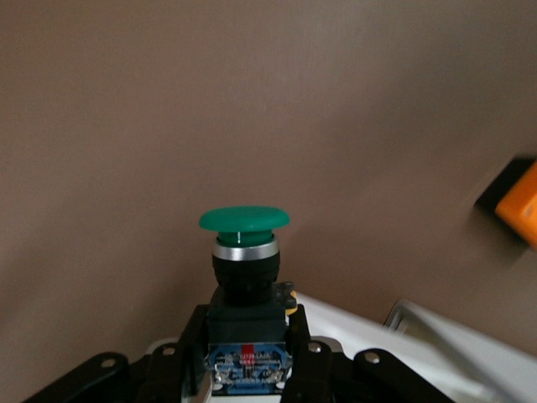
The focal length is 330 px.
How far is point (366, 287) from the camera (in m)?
0.368
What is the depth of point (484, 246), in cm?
37.1
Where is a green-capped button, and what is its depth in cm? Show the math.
Position in the image: (241, 226)
Edges: (204, 229), (287, 223)
Apparent size = sqrt((287 - 204)^2 + (229 - 223)^2) = 83 px
Physical size: about 3.4 cm
Distance from the camera = focal length * physical size / apparent size = 330 * 3.4 / 83 = 13.5 cm
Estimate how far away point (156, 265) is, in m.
0.345
